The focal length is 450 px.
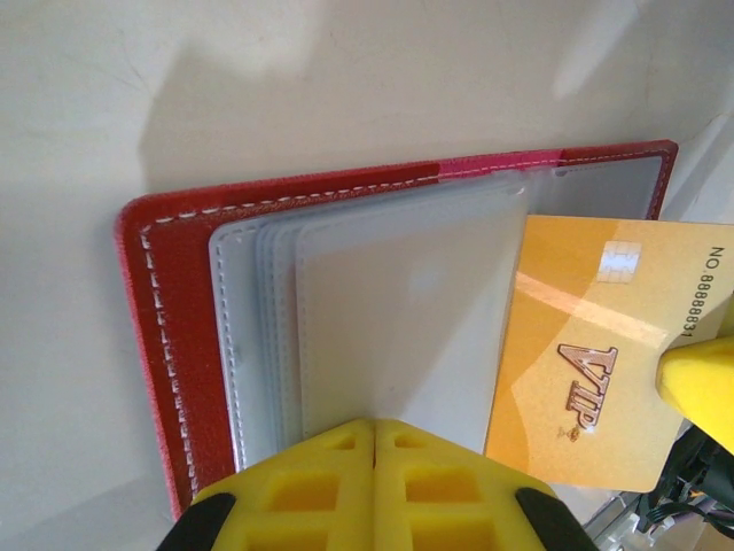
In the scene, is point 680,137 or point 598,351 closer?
point 598,351

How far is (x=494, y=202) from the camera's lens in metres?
0.091

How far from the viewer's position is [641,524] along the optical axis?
0.365 m

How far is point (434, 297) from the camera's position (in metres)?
0.090

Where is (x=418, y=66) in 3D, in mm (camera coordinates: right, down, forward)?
(9, -37, 81)

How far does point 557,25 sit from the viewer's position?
0.099 m

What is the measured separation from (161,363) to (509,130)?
85mm

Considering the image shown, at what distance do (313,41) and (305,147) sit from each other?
1.6 centimetres

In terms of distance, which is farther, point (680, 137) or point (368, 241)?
point (680, 137)

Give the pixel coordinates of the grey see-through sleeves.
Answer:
(390, 310)

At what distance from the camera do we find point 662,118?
14.3cm

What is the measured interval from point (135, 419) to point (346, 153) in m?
0.056

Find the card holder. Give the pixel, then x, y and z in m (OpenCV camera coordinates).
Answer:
(161, 344), at (-0.030, 0.010, 0.065)

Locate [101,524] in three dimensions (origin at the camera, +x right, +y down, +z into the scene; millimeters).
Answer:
(-45, 42, 75)

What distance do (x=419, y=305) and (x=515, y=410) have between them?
0.060m

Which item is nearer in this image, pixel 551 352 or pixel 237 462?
pixel 237 462

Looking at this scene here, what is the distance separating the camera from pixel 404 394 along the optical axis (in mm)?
95

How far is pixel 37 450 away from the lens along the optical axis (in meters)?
0.065

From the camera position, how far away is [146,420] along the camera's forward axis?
7.3 centimetres
